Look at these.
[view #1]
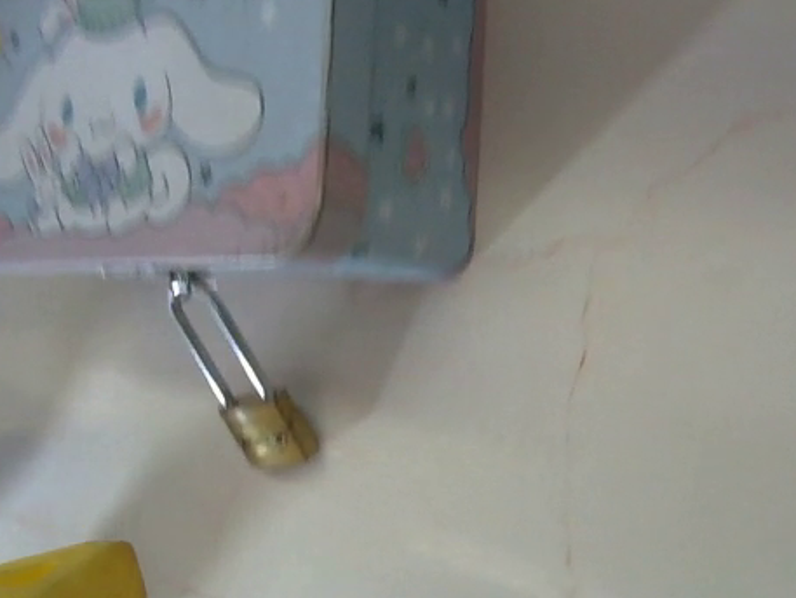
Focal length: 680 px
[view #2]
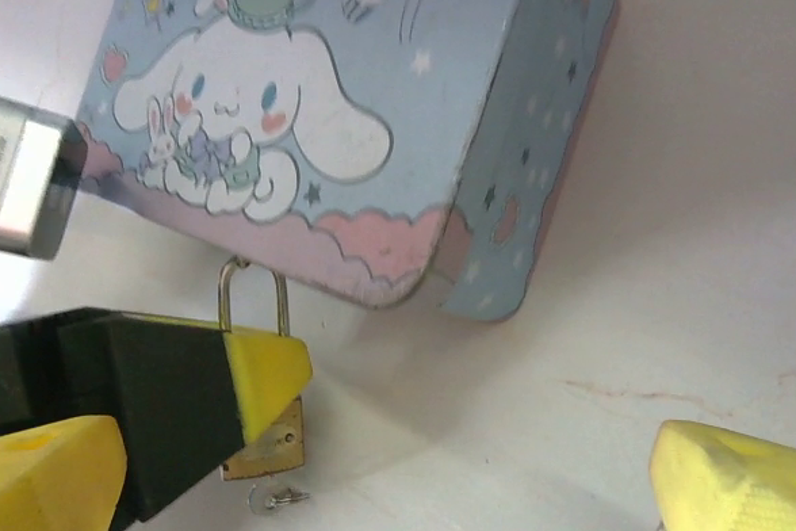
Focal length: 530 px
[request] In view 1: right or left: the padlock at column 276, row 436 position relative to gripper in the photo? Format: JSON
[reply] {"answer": "left"}
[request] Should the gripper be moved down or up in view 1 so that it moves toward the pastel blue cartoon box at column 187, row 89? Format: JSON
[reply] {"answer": "up"}
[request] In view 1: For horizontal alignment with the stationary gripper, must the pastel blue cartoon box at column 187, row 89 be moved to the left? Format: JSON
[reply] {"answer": false}
